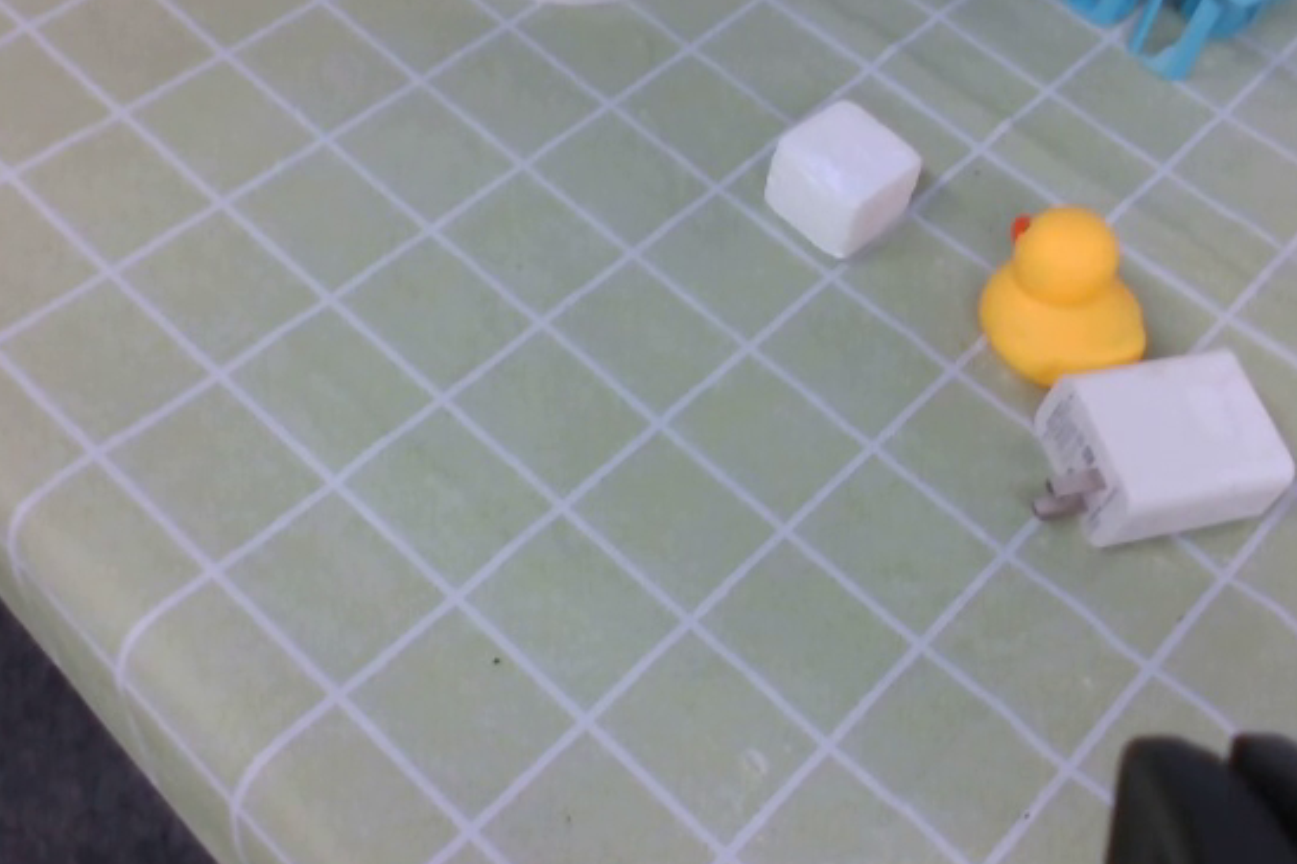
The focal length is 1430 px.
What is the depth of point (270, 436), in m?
0.409
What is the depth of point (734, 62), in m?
0.509
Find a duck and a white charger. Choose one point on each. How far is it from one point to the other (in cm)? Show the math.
Duck: pixel (1059, 313), depth ≈ 42.8 cm
White charger: pixel (1163, 448), depth ≈ 39.9 cm
Offset across the image ≈ 4.5 cm
Depth offset = 42.8 − 39.9 = 2.9 cm
Straight-line distance = √(offset across the image² + depth offset²) = √(4.5² + 2.9²) = 5.4 cm
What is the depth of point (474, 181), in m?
0.466
